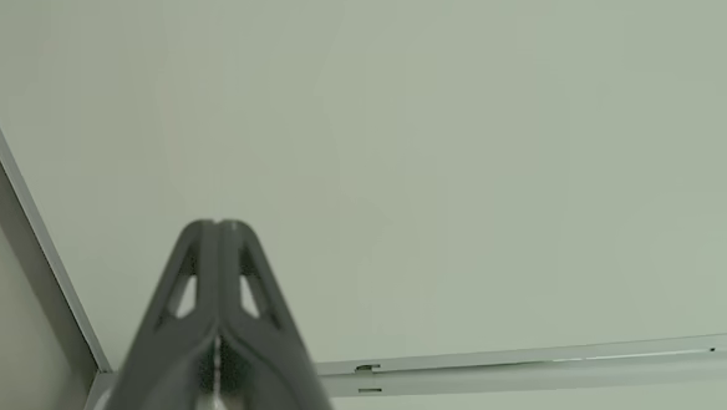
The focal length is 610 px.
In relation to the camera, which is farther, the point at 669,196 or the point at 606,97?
the point at 669,196

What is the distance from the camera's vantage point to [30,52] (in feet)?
2.018

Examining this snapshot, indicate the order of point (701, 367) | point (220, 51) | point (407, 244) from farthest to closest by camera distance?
point (701, 367) > point (407, 244) > point (220, 51)

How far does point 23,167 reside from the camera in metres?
0.693

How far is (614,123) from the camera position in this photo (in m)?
0.716

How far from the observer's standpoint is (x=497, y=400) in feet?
3.212

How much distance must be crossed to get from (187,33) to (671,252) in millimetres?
617

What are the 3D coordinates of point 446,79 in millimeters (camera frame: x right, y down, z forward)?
(83, -131, 675)

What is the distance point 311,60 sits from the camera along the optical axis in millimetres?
653

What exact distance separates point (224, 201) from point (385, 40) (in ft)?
0.878

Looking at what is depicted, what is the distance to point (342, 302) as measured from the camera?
0.850 metres

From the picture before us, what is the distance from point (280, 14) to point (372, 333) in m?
0.467

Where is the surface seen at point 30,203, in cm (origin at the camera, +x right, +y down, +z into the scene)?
(-42.7, -0.2, 72.2)

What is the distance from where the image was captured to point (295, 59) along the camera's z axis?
0.650 meters

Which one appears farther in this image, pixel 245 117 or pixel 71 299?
pixel 71 299

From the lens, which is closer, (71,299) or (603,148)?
(603,148)

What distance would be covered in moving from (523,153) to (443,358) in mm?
338

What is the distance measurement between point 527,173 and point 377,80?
0.205 m

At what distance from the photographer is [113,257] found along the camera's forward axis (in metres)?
0.783

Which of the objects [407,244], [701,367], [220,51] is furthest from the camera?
[701,367]

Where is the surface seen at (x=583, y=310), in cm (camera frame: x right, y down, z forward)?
(27.4, 13.6, 87.8)

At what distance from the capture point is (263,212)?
0.756 metres

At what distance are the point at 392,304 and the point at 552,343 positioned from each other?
222 mm
